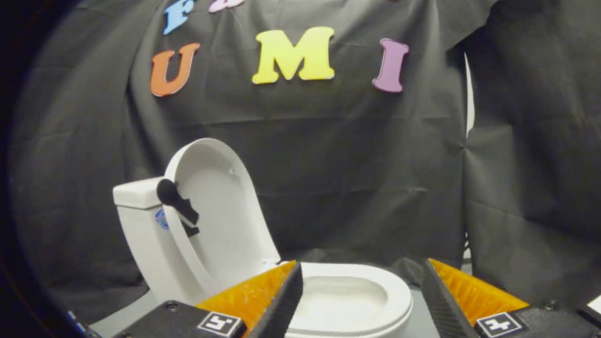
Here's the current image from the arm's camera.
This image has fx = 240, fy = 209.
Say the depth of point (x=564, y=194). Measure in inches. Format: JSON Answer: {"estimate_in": 12.2}
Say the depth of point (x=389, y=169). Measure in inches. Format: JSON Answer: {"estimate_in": 43.2}
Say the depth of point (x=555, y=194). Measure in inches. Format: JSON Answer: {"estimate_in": 13.6}
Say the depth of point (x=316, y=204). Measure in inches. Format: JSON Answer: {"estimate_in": 46.3}
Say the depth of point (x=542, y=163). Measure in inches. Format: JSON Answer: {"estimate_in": 15.7}
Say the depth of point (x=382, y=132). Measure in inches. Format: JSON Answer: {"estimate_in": 41.6}
